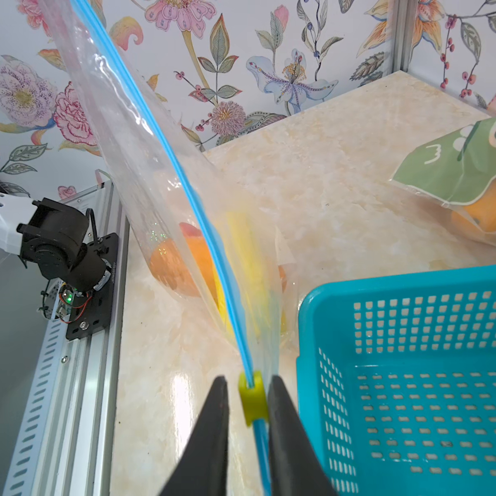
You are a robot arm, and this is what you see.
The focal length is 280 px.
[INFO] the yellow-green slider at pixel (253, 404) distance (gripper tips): 11 millimetres.
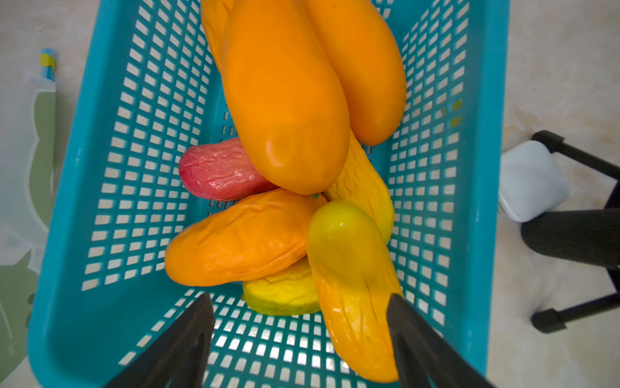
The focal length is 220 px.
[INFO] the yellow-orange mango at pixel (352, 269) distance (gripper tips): 42 millimetres.
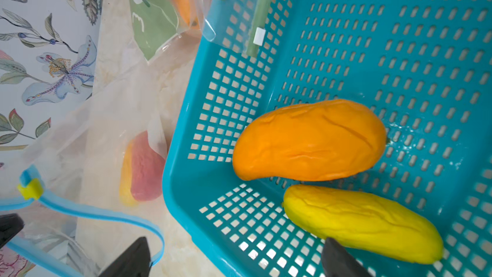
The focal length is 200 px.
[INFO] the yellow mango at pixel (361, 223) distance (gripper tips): 120 millimetres.
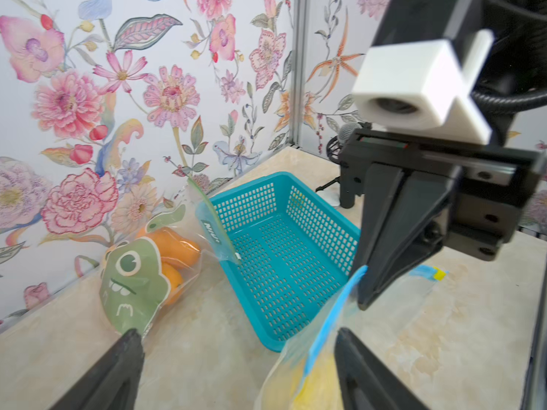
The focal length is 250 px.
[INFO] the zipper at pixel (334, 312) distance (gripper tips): 58 millimetres.
